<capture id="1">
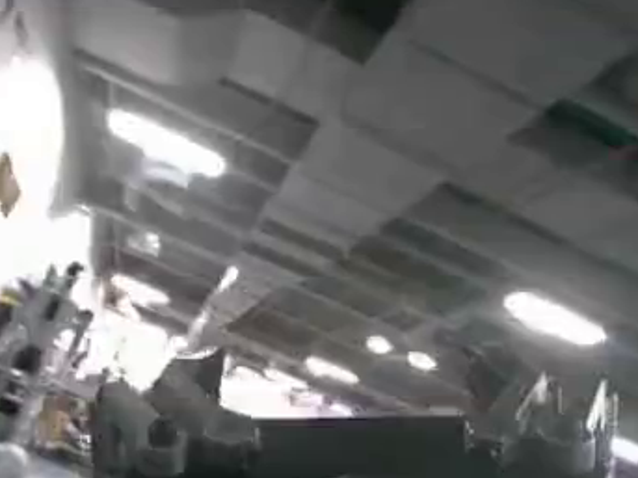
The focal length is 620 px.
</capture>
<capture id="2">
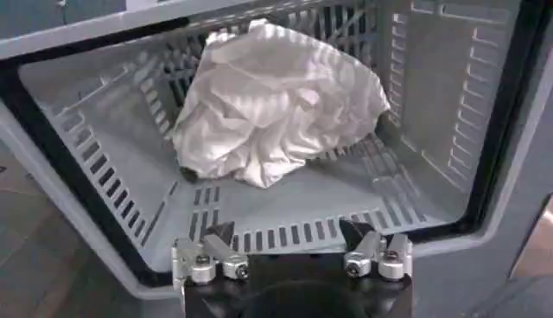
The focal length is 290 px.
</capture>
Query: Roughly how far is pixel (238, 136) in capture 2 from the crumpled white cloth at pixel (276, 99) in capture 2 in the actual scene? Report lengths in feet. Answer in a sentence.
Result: As the crow flies, pixel (238, 136) in capture 2 to the crumpled white cloth at pixel (276, 99) in capture 2 is 0.2 ft.
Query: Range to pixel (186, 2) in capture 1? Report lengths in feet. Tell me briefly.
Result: Pixel (186, 2) in capture 1 sits 15.5 ft from the camera.
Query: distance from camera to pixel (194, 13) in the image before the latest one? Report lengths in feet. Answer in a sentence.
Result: Measured from the camera, pixel (194, 13) in the image before the latest one is 15.4 ft away.
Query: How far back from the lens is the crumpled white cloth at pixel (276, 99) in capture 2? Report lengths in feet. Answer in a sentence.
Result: The z-distance from the camera to the crumpled white cloth at pixel (276, 99) in capture 2 is 1.2 ft.
